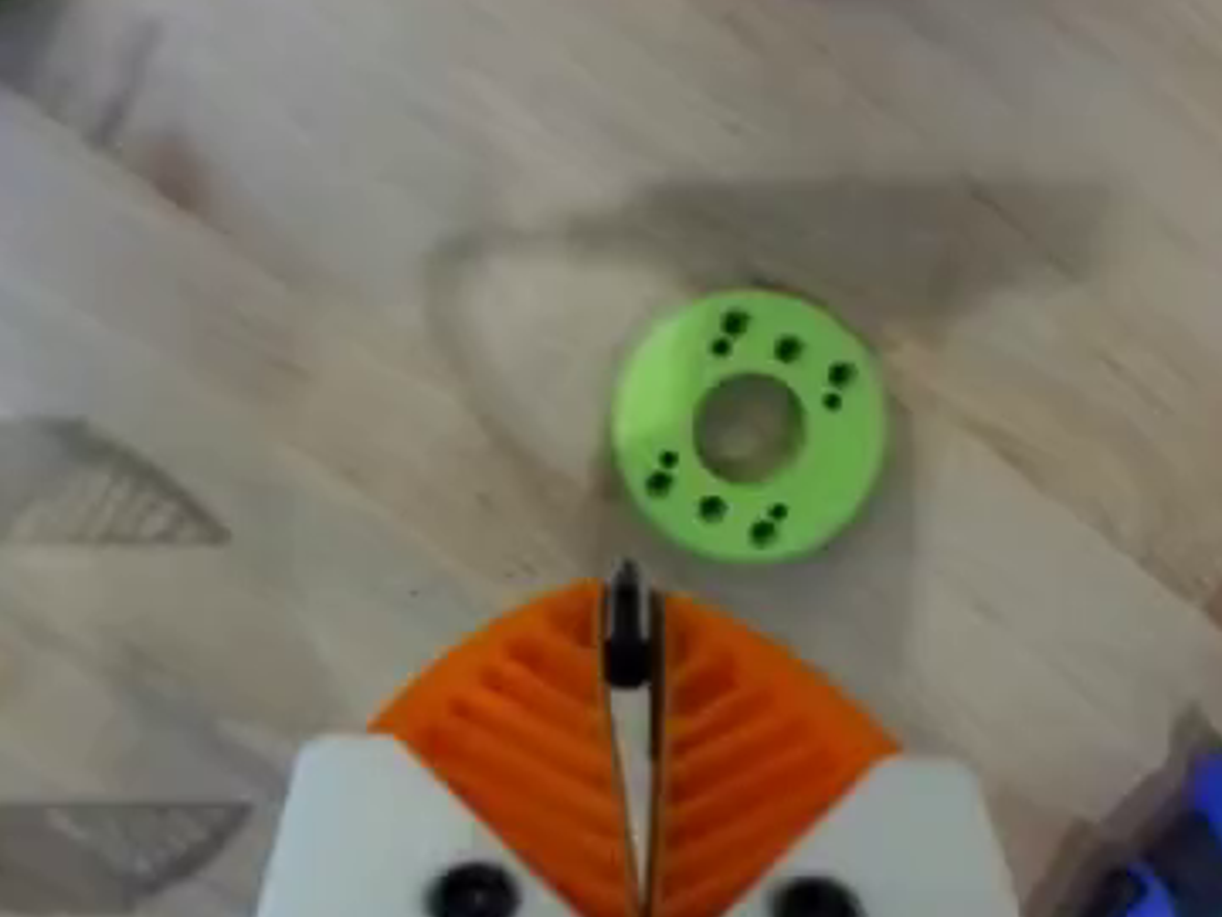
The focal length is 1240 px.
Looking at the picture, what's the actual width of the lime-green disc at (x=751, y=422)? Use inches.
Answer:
About 3.5 in across.
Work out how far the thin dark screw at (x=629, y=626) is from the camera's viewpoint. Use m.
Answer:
Somewhere near 0.182 m.
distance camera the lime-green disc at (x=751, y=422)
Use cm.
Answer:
I'd say 41.8 cm.
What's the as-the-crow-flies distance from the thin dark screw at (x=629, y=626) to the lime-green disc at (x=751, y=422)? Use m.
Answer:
Approximately 0.247 m.
